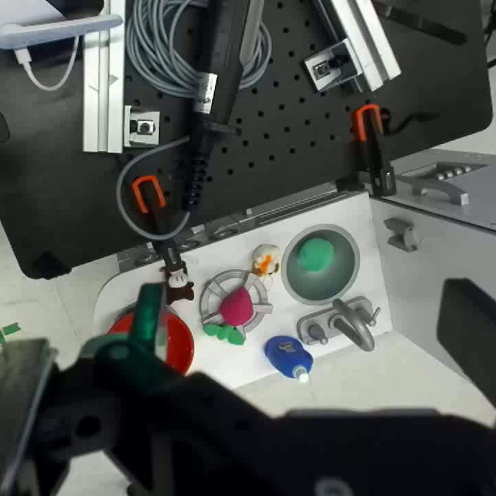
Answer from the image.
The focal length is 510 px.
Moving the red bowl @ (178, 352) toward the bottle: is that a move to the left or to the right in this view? Right
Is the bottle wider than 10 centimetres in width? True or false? False
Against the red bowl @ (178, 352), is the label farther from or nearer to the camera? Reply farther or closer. Closer
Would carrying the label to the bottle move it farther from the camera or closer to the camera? Farther
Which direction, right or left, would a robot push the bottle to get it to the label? Left
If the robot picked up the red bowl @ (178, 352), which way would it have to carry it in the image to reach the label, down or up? Up
